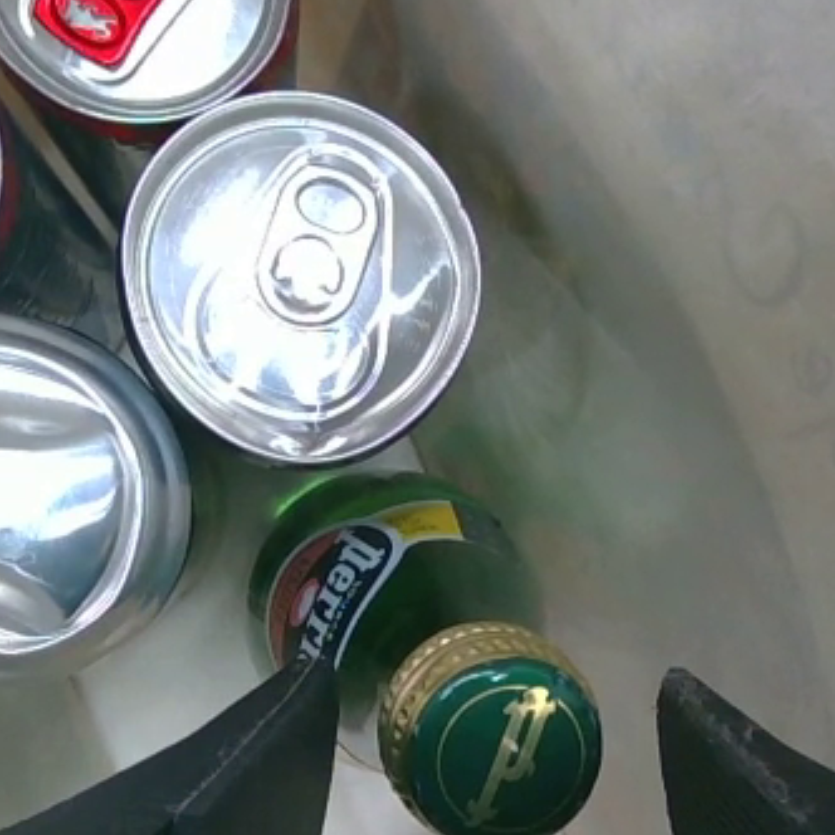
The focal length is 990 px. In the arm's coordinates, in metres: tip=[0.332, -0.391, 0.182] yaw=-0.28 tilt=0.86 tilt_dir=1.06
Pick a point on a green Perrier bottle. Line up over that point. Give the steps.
Green Perrier bottle: pixel (393, 577)
Spot straight below the gripper: (489, 686)
Error right in the picture ≈ -0.010 m
Error up in the picture ≈ 0.016 m
Picture right, in the arm's axes = (cos(yaw), sin(yaw)) = (cos(-0.28), sin(-0.28)) = (0.961, -0.276)
Picture up, in the arm's axes = (-sin(yaw), cos(yaw)) = (0.276, 0.961)
Move = error right × picture right + error up × picture up = -0.010 × (0.961, -0.276) + 0.016 × (0.276, 0.961) = (-0.005, 0.018) m
Target = tip + move = (0.332, -0.391) + (-0.005, 0.018) = (0.327, -0.373) m
Length of the move = √((-0.005)² + 0.018²) = 0.019 m
Lined up already (within 0.02 m)? 0.019 < 0.02, so yes
